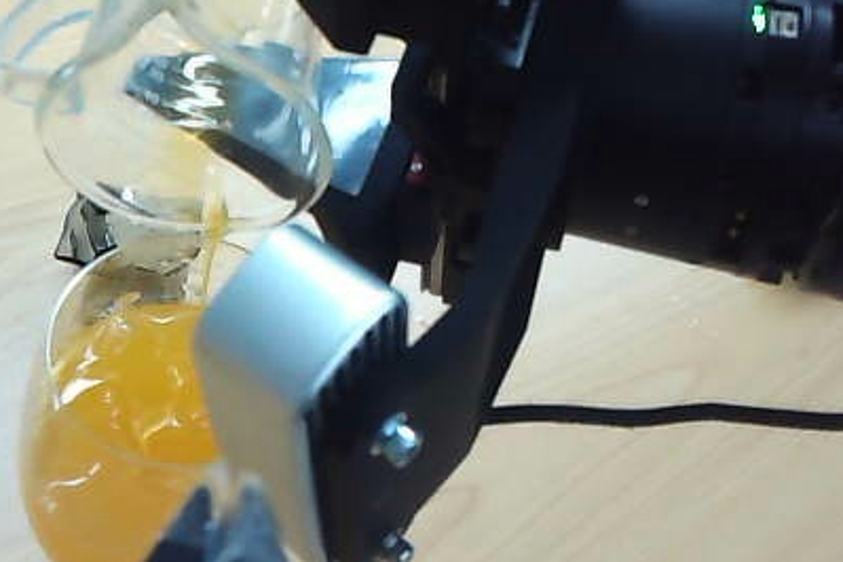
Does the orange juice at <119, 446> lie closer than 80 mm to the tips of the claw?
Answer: no
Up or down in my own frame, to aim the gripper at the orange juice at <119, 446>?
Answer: down
